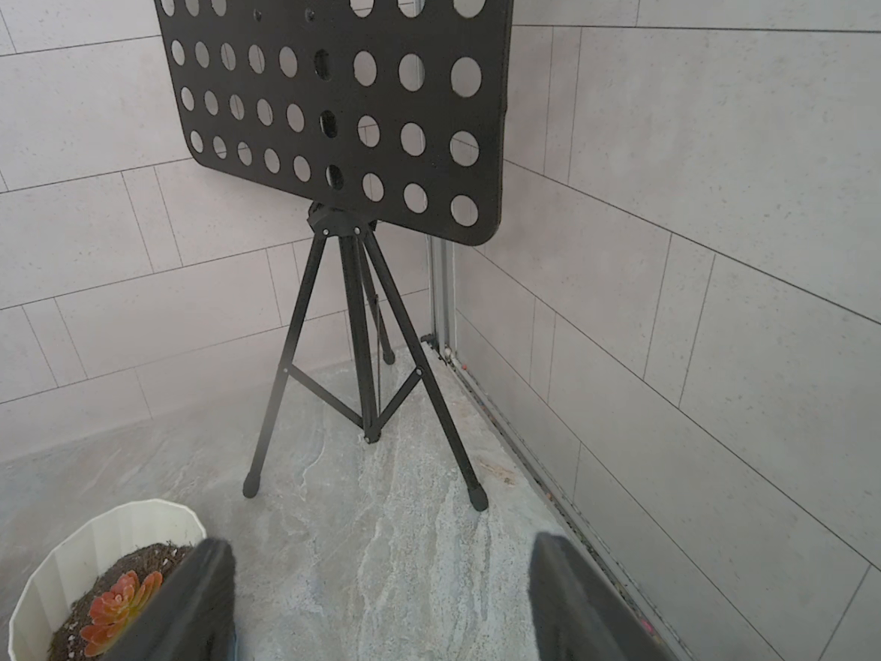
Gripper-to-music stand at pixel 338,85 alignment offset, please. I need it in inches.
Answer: 1.4 inches left, then 1.2 inches up
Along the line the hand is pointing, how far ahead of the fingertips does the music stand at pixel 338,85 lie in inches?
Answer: approximately 13.9 inches
